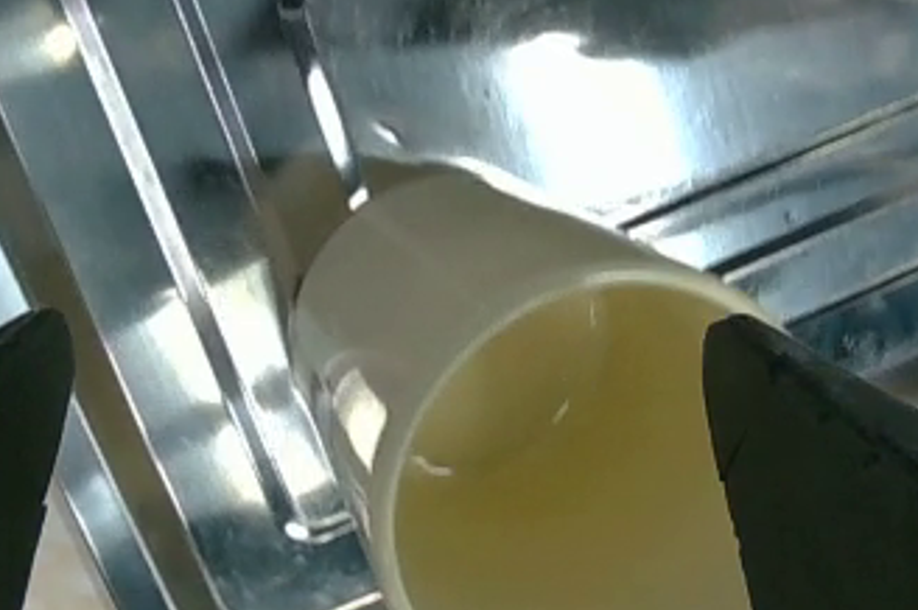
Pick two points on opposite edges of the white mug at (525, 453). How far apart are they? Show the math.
True span ~ 7.0 cm
Endpoints: (384, 595), (704, 274)
Span in the image = sqrt((704 - 384)**2 + (595 - 274)**2) = 453 px
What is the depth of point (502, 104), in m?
0.261
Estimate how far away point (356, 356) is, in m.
0.199
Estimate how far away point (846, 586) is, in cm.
10.4
